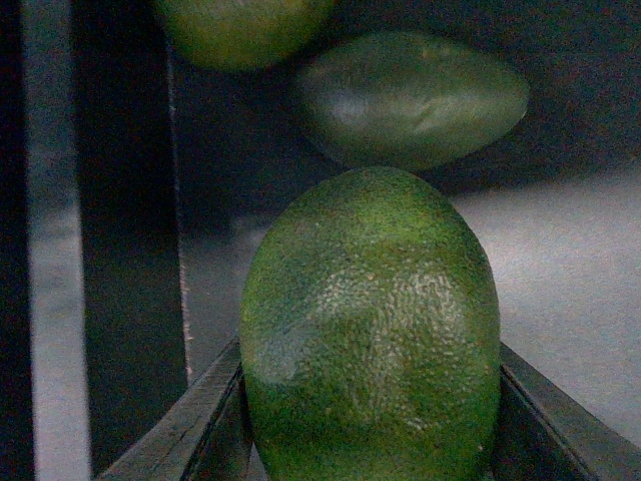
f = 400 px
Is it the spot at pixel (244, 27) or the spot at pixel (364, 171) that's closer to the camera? The spot at pixel (364, 171), I think.
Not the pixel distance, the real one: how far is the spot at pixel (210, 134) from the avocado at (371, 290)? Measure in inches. Roughly 7.0 inches.
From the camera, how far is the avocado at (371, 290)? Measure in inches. 2.7 inches, roughly.
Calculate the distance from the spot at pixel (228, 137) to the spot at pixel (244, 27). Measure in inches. Roughly 2.6 inches in a straight line.
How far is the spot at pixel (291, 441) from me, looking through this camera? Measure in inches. 2.7 inches from the camera.
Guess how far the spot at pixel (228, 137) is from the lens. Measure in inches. It's roughly 8.5 inches from the lens.
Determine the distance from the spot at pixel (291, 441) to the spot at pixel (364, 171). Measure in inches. Around 2.1 inches, point to point.
